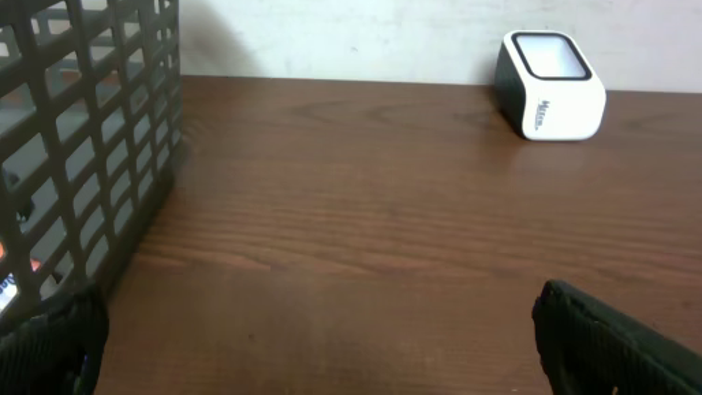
Q1. Along the direction of approach, how far does the basket at (30, 73) lie ahead of the tips?
A1. 3.8 inches

Q2. What lateral correction lines the TCP up with the basket at (30, 73)?
A2. Left by 4.4 inches

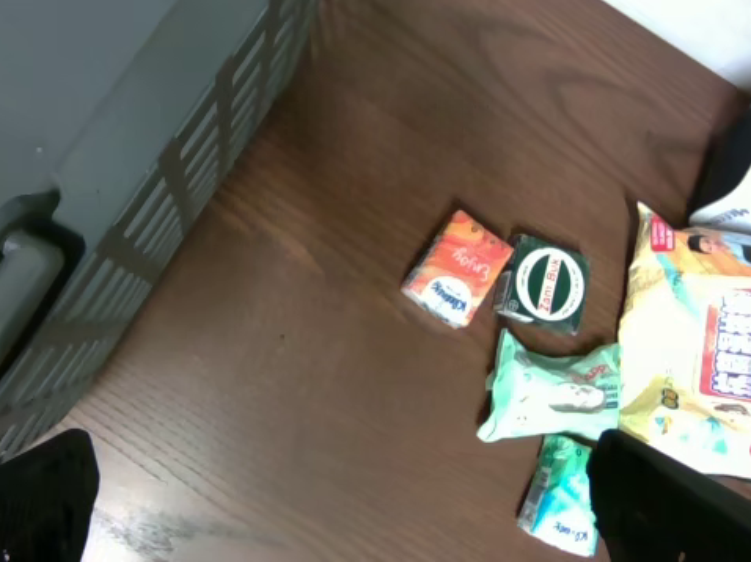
Q3. Along the direction of approach, how far does the yellow snack bag at (714, 333) lie ahead of the tips?
A3. 9.9 inches

Q4. What lateral correction lines the TCP up with the yellow snack bag at (714, 333)?
A4. Right by 11.0 inches

